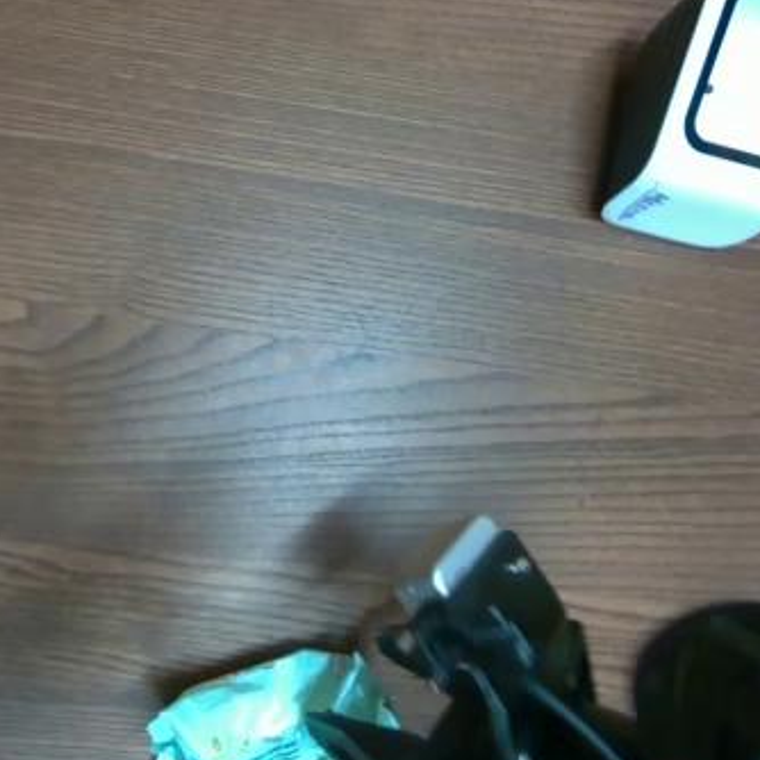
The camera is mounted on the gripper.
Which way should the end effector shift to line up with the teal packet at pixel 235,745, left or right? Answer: left
